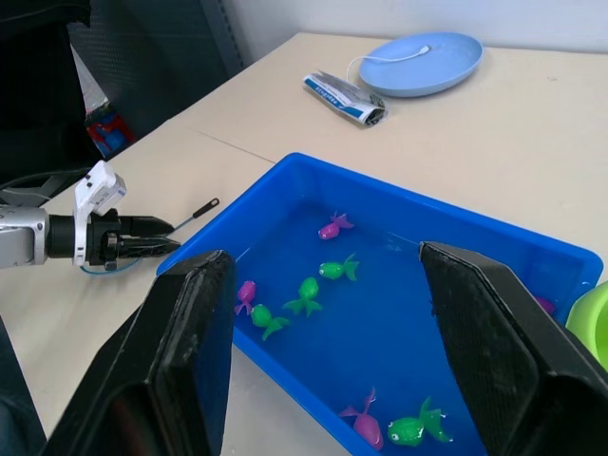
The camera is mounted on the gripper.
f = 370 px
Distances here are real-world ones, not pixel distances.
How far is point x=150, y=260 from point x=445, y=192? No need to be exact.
0.36 meters
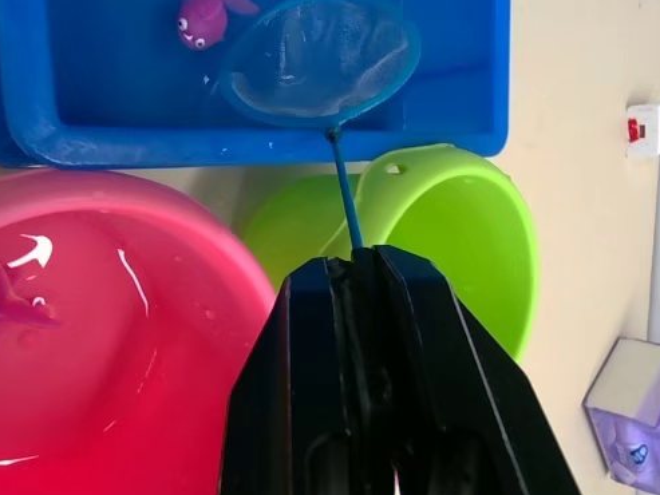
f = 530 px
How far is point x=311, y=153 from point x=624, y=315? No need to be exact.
0.48 meters
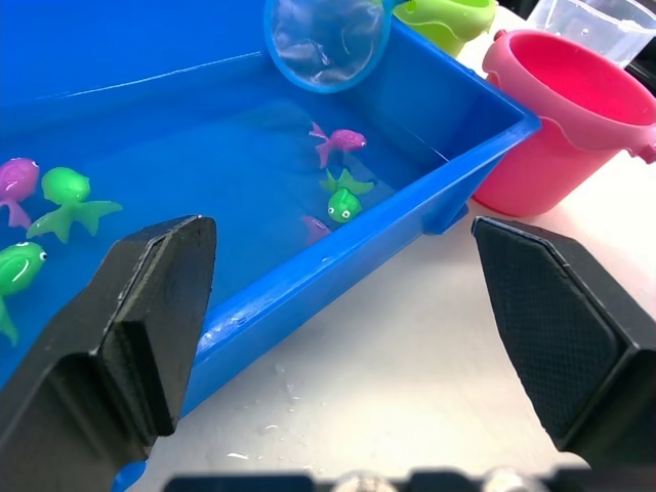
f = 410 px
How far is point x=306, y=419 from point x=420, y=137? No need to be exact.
0.19 meters
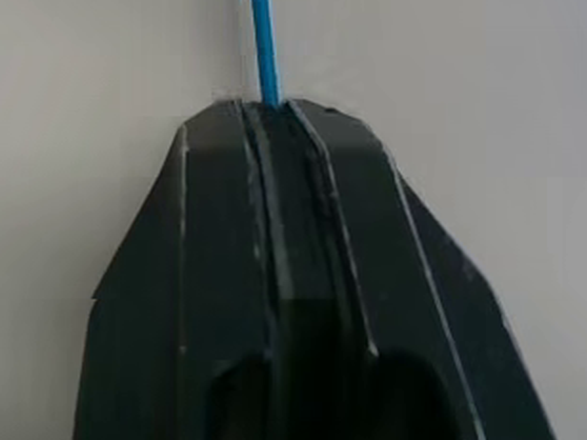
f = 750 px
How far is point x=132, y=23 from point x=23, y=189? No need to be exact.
0.03 meters
